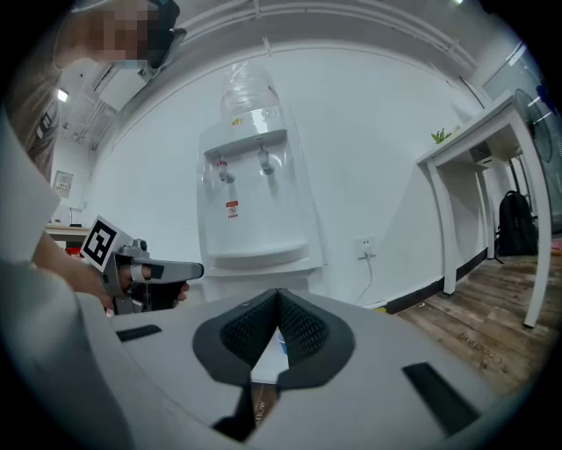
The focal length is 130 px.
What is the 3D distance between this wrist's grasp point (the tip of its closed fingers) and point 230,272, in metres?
0.224

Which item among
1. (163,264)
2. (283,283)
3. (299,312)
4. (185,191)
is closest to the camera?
(299,312)

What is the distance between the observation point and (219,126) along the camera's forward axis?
1.097 ft

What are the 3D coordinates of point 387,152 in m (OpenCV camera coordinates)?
(0.567, -0.376, 0.545)

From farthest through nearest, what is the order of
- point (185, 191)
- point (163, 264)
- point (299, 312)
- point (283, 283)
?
point (185, 191), point (283, 283), point (163, 264), point (299, 312)

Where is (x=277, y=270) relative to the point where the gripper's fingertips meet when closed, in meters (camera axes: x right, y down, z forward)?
(-0.003, 0.050, 0.171)

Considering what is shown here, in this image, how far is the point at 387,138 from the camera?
0.549 m

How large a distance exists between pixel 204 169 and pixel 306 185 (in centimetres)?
28.9

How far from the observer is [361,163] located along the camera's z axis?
0.558 m

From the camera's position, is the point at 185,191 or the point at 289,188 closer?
the point at 289,188

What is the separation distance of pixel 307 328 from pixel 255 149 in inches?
15.79

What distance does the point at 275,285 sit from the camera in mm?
322

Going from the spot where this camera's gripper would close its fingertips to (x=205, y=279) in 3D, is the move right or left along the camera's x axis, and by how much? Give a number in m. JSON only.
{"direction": "left", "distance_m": 0.197}

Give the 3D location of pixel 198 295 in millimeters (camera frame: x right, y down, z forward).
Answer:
(-230, 201, 300)

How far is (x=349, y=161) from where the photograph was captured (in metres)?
0.565

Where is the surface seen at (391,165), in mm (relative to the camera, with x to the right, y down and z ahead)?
(568, -296, 538)

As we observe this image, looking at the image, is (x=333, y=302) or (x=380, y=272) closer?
(x=333, y=302)

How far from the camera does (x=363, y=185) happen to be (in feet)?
1.801

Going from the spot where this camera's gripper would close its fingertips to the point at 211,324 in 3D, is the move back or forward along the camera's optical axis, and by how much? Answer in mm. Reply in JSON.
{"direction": "back", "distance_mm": 58}

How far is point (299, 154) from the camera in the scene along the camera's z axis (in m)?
0.302

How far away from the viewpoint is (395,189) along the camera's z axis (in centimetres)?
52.7

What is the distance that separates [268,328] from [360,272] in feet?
1.907

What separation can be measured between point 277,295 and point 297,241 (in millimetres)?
204

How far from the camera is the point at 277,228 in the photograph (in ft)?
1.039

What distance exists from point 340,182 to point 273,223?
1.382 feet

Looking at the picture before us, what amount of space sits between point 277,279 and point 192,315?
286 millimetres

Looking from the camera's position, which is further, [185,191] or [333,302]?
[185,191]
